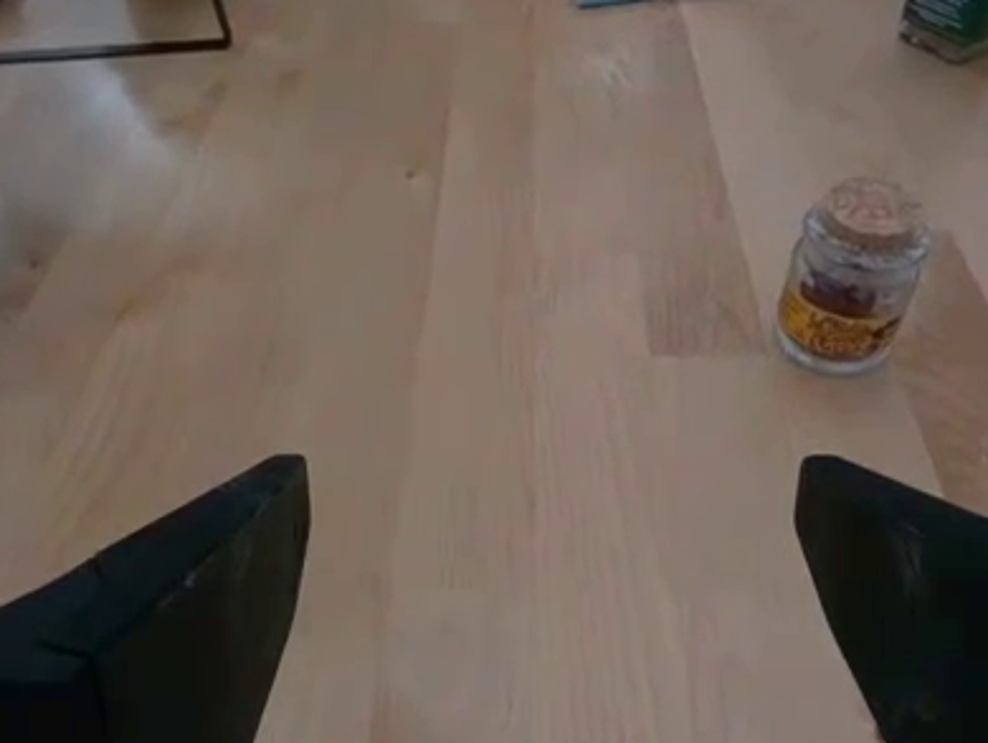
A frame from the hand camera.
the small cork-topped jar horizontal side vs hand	Right
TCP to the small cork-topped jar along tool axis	0.15 m
